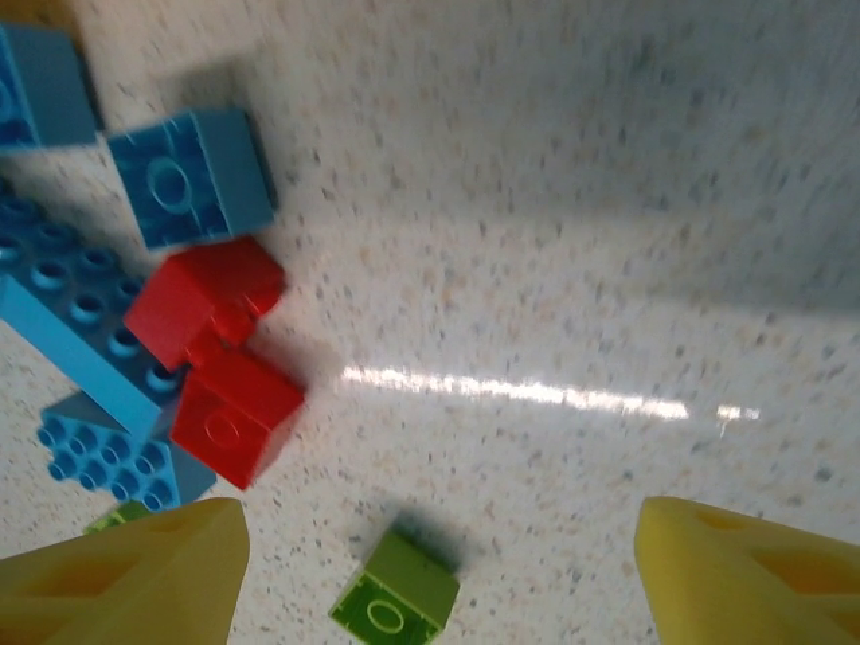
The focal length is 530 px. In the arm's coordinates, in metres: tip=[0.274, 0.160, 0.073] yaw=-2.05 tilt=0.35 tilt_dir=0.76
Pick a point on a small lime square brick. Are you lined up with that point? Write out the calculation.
Small lime square brick: at (397, 598)
Spot straight below the gripper: (511, 376)
Error right in the image ≈ -0.030 m
Error up in the image ≈ -0.074 m
Image right, in the arm's axes = (cos(yaw), sin(yaw)) = (cos(-2.05), sin(-2.05)) = (-0.461, -0.887)
Image up, in the arm's axes = (-sin(yaw), cos(yaw)) = (0.887, -0.461)
Move = error right × image right + error up × image up = -0.030 × (-0.461, -0.887) + (-0.074) × (0.887, -0.461) = (-0.052, 0.061) m
New position = tip + move = (0.274, 0.160) + (-0.052, 0.061) = (0.222, 0.221) m
Length of the move = √((-0.052)² + 0.061²) = 0.080 m
Lined up (within 0.02 m)? 0.080 ≥ 0.02, so no
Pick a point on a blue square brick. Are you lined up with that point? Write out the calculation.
Blue square brick: at (188, 175)
Spot straight below the gripper: (511, 376)
Error right in the image ≈ -0.080 m
Error up in the image ≈ 0.056 m
Image right, in the arm's axes = (cos(yaw), sin(yaw)) = (cos(-2.05), sin(-2.05)) = (-0.461, -0.887)
Image up, in the arm's axes = (-sin(yaw), cos(yaw)) = (0.887, -0.461)
Move = error right × image right + error up × image up = -0.080 × (-0.461, -0.887) + 0.056 × (0.887, -0.461) = (0.087, 0.045) m
New position = tip + move = (0.274, 0.160) + (0.087, 0.045) = (0.361, 0.205) m
Length of the move = √(0.087² + 0.045²) = 0.098 m
Lined up (within 0.02 m)? 0.098 ≥ 0.02, so no
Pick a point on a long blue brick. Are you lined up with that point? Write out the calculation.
Long blue brick: at (67, 336)
Spot straight below the gripper: (511, 376)
Error right in the image ≈ -0.131 m
Error up in the image ≈ 0.009 m
Image right, in the arm's axes = (cos(yaw), sin(yaw)) = (cos(-2.05), sin(-2.05)) = (-0.461, -0.887)
Image up, in the arm's axes = (-sin(yaw), cos(yaw)) = (0.887, -0.461)
Move = error right × image right + error up × image up = -0.131 × (-0.461, -0.887) + 0.009 × (0.887, -0.461) = (0.068, 0.112) m
New position = tip + move = (0.274, 0.160) + (0.068, 0.112) = (0.342, 0.272) m
Length of the move = √(0.068² + 0.112²) = 0.131 m
Lined up (within 0.02 m)? 0.131 ≥ 0.02, so no
